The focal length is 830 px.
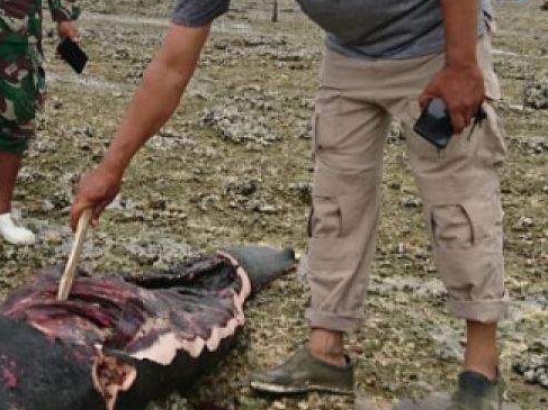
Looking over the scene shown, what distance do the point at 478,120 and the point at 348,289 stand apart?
775 mm

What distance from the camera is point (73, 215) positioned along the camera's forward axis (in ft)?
8.35

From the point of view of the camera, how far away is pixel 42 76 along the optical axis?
13.2 feet

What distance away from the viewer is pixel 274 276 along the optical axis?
154 inches

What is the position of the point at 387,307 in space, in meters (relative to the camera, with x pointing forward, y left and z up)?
(3.77, -0.50, -0.45)

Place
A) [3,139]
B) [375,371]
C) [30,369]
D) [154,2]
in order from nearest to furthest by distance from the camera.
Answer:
[30,369] < [375,371] < [3,139] < [154,2]

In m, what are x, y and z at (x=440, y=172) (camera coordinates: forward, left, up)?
(2.70, -0.53, 0.11)

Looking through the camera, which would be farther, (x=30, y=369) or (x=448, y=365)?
(x=448, y=365)

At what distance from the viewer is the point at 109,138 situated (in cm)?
612

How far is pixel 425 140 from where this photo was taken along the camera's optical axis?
8.67 ft

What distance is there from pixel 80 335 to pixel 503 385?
1531 millimetres

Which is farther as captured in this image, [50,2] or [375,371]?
[50,2]

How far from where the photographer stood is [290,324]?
3.58 metres

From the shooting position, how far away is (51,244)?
4166mm

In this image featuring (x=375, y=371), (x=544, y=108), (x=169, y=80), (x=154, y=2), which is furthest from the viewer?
(x=154, y=2)

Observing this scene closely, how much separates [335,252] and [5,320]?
125 cm

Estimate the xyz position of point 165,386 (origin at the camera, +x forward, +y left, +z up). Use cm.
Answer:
(270, 35, -59)

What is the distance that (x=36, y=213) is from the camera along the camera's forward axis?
4.63 m

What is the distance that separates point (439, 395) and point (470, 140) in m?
1.00

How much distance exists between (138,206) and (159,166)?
2.53 feet

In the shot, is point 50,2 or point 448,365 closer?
point 448,365

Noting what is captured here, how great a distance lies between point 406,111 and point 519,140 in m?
4.23

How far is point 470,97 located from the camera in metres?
2.49
